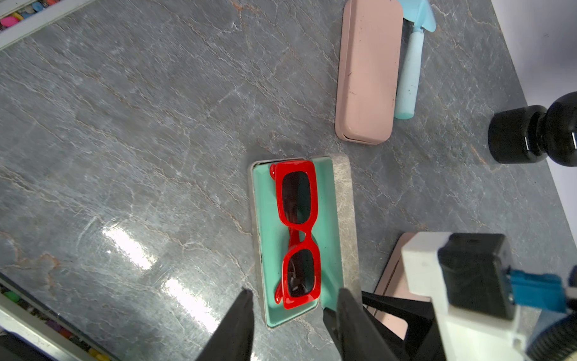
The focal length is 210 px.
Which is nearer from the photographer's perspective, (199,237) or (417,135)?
(199,237)

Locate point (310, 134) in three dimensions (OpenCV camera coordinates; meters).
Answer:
(0.027, -0.051, 0.255)

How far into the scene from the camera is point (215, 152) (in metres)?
0.22

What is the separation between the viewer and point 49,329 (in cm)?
17.1

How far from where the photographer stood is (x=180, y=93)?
0.670 feet

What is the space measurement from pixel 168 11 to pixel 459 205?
0.47 m

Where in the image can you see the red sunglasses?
(300, 233)

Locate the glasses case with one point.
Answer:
[266, 240]

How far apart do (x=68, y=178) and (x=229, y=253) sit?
0.15 metres

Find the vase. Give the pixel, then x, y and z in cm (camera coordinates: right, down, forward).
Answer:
[543,134], at (39.8, -6.8, 33.0)

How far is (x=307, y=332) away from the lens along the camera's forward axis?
0.26 m

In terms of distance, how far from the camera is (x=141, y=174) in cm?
19.4

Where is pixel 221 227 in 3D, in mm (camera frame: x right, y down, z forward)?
(-68, 45, 221)

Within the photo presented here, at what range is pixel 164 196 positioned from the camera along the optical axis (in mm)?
202

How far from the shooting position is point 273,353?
24.4 cm

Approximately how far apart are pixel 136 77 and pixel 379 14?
10.53 inches

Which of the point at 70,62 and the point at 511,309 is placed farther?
the point at 70,62

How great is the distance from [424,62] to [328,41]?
6.57 inches

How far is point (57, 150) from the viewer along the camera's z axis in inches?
6.83

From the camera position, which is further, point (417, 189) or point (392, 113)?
point (417, 189)
